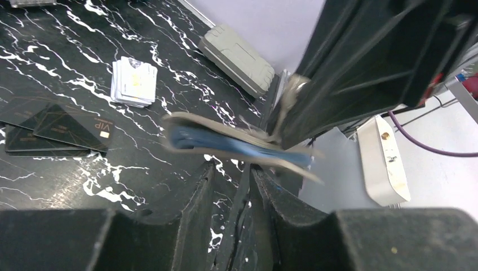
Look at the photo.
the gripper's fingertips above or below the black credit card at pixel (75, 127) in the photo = below
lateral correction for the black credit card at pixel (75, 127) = left 21.7 cm
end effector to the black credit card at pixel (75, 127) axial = 14.2 cm
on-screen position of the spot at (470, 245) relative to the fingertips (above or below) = below
